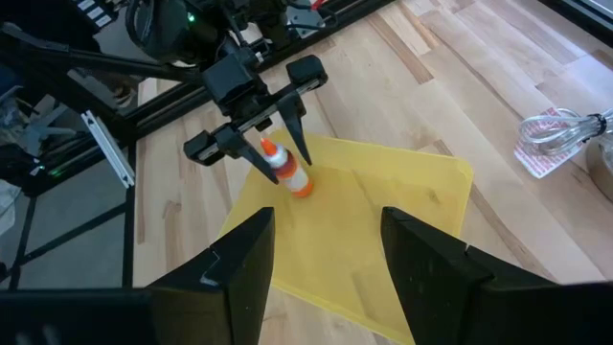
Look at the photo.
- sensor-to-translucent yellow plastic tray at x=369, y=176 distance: 41.4 centimeters
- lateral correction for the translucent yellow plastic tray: right
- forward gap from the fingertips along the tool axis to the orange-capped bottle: 26.0 centimeters
